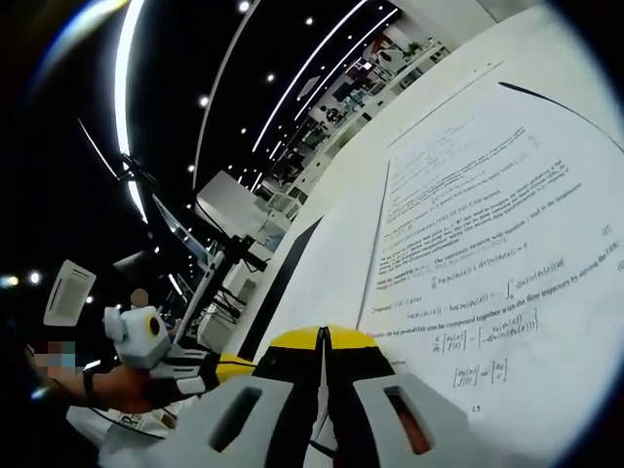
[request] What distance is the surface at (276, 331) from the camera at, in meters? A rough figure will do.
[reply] About 0.23 m from the camera.
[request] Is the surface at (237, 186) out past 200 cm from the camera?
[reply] Yes
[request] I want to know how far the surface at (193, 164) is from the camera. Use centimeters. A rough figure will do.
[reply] Roughly 343 cm.
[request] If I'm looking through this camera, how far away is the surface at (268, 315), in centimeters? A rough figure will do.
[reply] Maybe 30 cm.
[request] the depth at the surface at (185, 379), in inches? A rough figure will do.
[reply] The surface at (185, 379) sits about 6 in away.
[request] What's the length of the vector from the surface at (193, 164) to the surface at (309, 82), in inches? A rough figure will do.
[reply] Straight line: 155 in.
